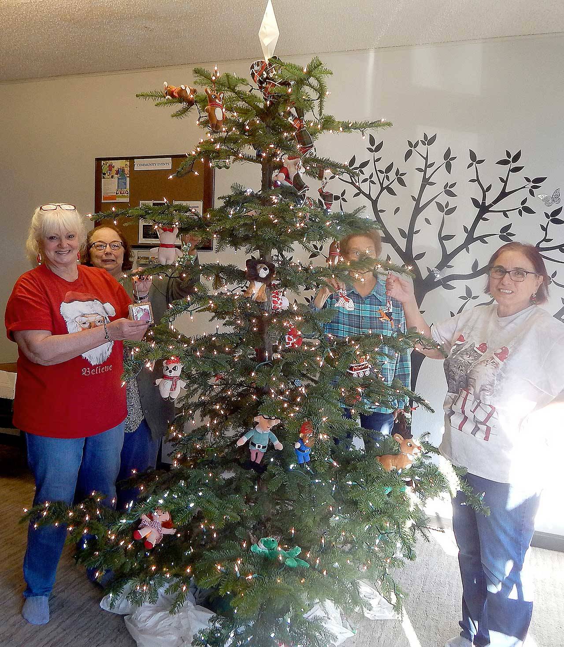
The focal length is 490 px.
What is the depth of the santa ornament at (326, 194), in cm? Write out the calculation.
Opposite edges: (322, 169), (328, 212)
Actual size ≈ 13.3 cm
Apparent size = √((328 − 322)² + (212 − 169)²) = 43 px
Depth = focal length × actual size ÷ apparent size = 490 × 13.3 ÷ 43 = 151.6 cm
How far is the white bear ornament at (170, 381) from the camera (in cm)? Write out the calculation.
Opposite edges: (178, 357), (162, 398)
Actual size ≈ 12.7 cm
Apparent size = √((178 − 162)² + (398 − 357)²) = 44 px
Depth = focal length × actual size ÷ apparent size = 490 × 12.7 ÷ 44 = 141.4 cm
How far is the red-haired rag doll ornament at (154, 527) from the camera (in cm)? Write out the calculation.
Opposite edges: (134, 539), (170, 516)
Actual size ≈ 13.5 cm
Apparent size = √((170 − 134)² + (539 − 516)²) = 43 px
Depth = focal length × actual size ÷ apparent size = 490 × 13.5 ÷ 43 = 153.8 cm
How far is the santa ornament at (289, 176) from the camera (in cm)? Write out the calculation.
Opposite edges: (298, 157), (298, 191)
Actual size ≈ 10.1 cm
Apparent size = 191 − 157 = 34 px
Depth = focal length × actual size ÷ apparent size = 490 × 10.1 ÷ 34 = 145.6 cm
